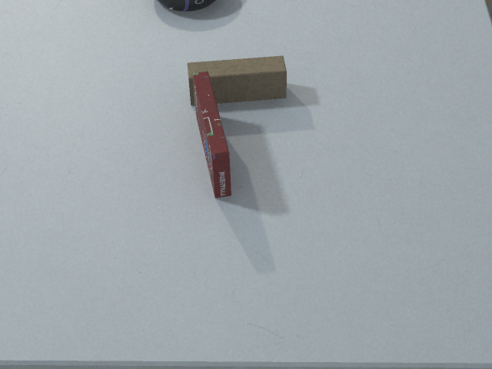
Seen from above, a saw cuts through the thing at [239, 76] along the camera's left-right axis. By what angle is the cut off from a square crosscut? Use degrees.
85°
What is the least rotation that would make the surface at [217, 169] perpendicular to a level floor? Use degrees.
0°
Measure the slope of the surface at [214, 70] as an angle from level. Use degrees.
0°
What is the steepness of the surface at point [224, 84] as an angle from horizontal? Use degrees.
90°
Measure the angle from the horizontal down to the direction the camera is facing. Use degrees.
46°
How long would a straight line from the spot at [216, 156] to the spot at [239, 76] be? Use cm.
10.6 cm
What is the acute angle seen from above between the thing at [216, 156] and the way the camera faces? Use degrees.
10°
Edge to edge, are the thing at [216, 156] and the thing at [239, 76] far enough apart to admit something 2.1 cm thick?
No
